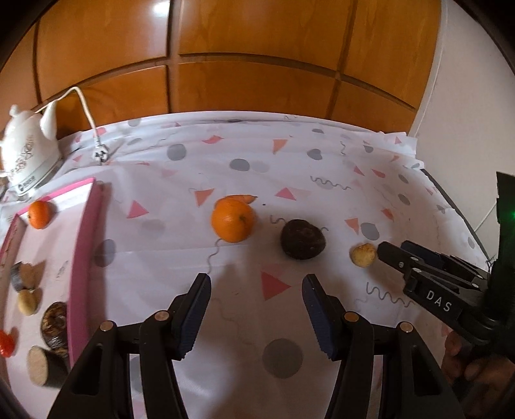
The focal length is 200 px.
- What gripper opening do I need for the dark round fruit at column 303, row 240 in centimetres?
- It measures about 4.3 cm.
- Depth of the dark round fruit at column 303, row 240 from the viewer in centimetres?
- Its depth is about 17.7 cm.
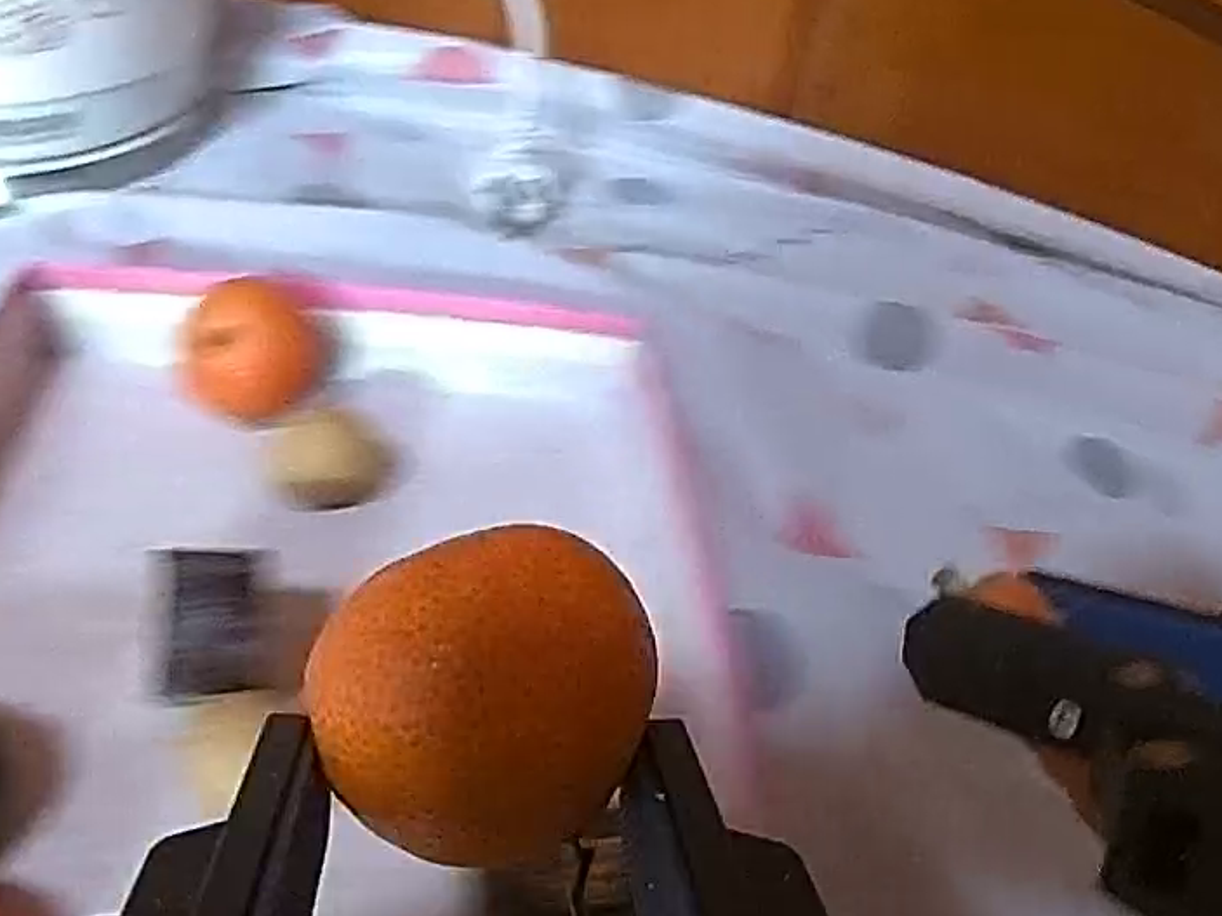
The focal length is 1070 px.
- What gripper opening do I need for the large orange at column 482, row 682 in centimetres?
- It measures about 3.8 cm.
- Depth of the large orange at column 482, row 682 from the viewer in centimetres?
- Its depth is about 10.4 cm.
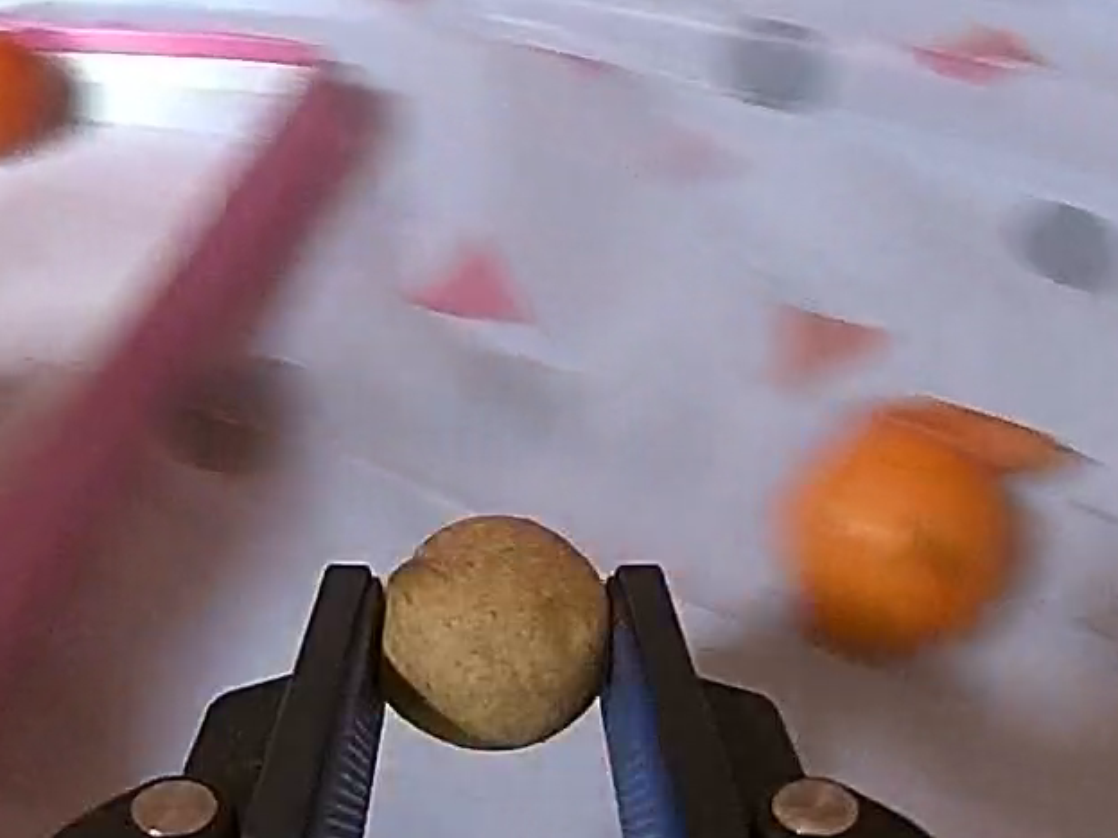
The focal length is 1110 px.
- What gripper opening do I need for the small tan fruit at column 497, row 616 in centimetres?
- It measures about 2.2 cm.
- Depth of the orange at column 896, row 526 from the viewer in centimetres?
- Its depth is about 17.3 cm.
